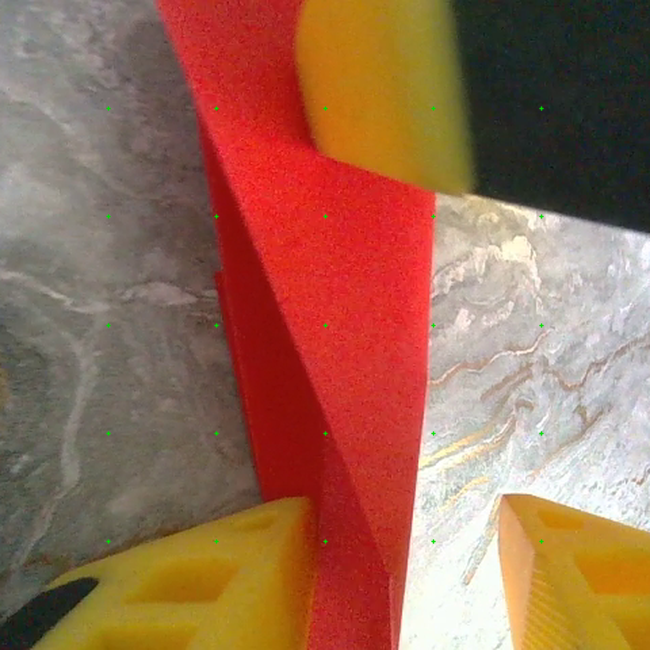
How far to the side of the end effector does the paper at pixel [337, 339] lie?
Looks like 0.011 m left.
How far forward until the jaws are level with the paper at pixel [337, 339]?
Approx. 0.008 m.
